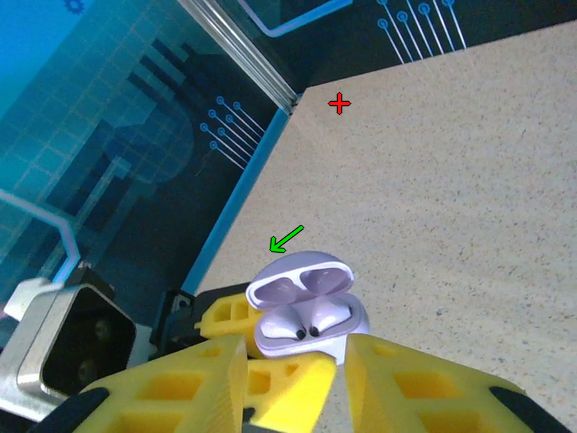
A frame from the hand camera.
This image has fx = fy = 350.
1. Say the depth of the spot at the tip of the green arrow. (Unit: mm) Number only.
614
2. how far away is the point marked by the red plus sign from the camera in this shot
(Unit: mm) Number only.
709
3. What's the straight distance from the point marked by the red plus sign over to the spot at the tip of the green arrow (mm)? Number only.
328
